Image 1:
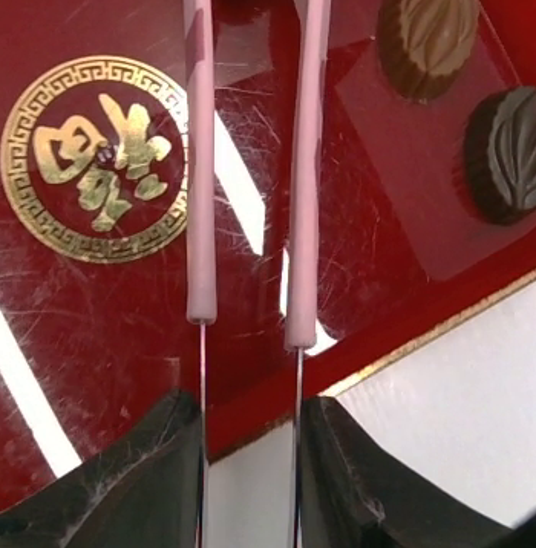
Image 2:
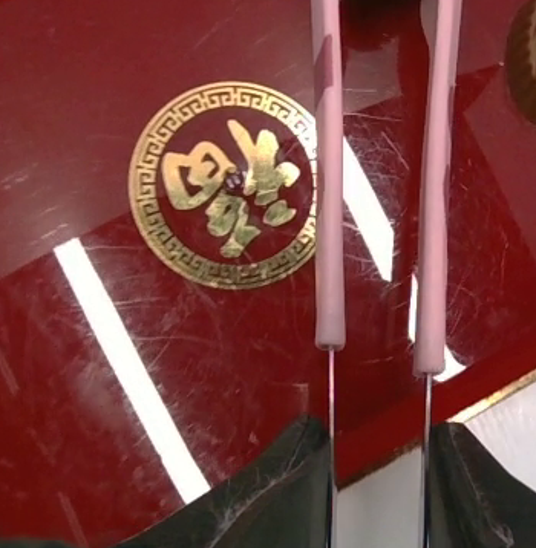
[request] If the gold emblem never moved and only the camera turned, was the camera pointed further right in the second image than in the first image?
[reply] no
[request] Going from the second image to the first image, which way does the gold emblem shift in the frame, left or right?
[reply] left
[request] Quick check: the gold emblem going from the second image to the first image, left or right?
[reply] left
